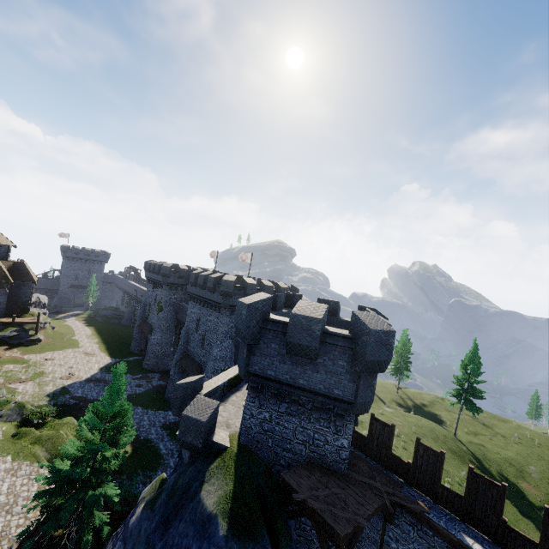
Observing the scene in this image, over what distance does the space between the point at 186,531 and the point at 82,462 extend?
8.73 meters

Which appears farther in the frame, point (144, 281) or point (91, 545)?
point (144, 281)

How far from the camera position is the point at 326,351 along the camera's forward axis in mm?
11508

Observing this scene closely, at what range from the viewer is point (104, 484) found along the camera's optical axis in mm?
15672

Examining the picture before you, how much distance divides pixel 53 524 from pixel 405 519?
17.3 meters

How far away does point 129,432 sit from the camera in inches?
667

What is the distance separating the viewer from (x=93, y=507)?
1436 cm

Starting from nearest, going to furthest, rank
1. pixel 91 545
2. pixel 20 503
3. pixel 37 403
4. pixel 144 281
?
pixel 91 545 < pixel 20 503 < pixel 37 403 < pixel 144 281

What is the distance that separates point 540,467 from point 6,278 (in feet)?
283

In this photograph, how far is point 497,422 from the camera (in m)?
52.7

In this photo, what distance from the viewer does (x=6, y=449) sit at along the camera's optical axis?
66.8ft

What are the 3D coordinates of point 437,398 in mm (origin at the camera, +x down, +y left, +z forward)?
(27658, -36271, 61250)

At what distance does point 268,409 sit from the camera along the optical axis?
41.7 feet

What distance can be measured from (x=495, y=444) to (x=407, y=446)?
21.1 m

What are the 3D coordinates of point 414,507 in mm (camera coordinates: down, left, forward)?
(8677, -5225, 10227)

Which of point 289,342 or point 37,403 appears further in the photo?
point 37,403

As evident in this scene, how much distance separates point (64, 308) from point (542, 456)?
347 feet

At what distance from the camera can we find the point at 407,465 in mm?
11664

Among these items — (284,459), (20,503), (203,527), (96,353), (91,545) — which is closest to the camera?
(203,527)

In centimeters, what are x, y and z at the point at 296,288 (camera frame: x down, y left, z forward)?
(186, -288, 3609)

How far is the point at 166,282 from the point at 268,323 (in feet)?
121

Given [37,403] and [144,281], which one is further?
[144,281]

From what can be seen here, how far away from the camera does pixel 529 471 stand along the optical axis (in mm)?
37969
